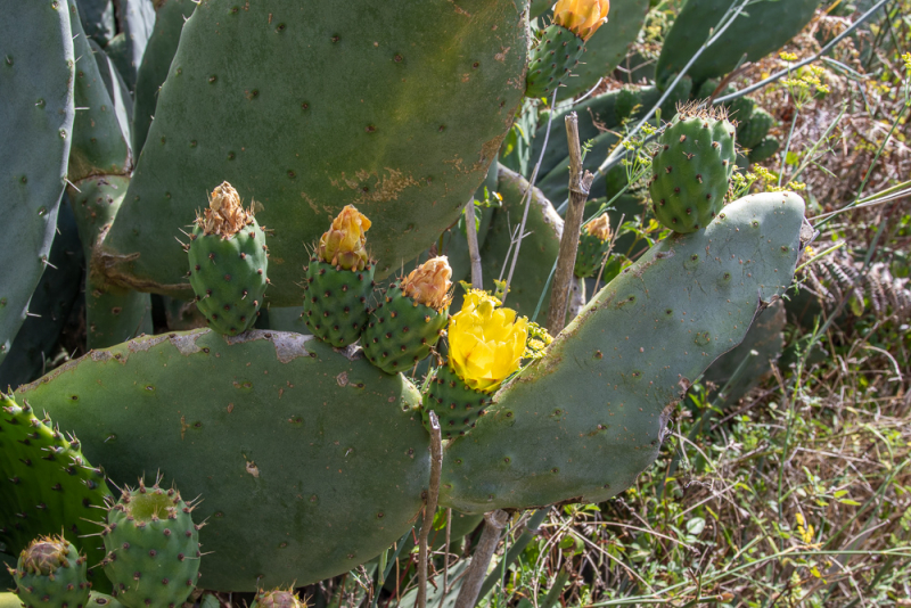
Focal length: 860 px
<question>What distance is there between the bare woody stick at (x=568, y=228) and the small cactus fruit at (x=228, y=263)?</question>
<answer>approximately 247 mm</answer>
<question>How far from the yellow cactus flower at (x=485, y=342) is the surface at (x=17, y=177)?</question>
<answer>approximately 312 mm</answer>
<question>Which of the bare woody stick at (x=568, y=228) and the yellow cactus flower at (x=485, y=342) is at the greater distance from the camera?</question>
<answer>the bare woody stick</answer>
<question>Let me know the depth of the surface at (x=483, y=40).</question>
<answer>approximately 528 mm</answer>
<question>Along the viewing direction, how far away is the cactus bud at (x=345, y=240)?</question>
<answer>approximately 459 mm</answer>
